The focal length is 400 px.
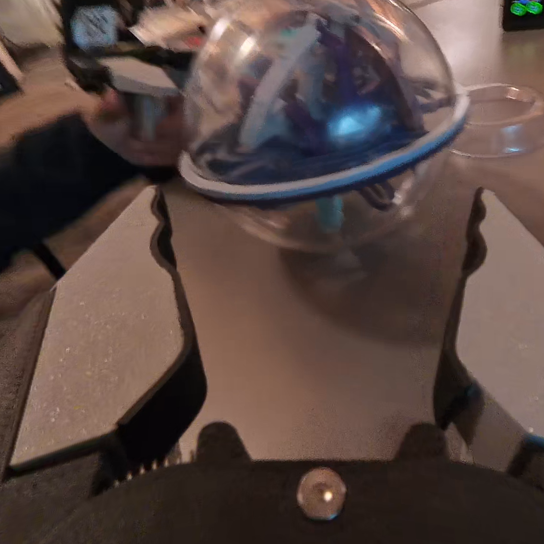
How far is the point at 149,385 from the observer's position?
0.072 metres

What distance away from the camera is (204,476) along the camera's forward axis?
0.057m

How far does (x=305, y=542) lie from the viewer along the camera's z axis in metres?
0.050

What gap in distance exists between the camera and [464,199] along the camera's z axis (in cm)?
26.5

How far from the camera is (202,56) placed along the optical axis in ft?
0.640

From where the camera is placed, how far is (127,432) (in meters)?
0.068

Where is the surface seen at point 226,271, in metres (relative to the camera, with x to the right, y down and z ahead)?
(-0.030, -0.004, 0.287)

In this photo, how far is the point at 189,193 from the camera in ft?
1.250

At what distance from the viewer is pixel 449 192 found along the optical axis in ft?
0.902

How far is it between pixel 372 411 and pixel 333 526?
0.476 ft

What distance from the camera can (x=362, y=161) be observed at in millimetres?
158

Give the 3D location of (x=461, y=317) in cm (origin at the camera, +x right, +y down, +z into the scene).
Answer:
(3.8, 0.9, 7.8)

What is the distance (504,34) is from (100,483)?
2.036 ft

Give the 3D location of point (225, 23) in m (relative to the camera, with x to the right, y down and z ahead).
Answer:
(-0.023, -0.126, 0.189)
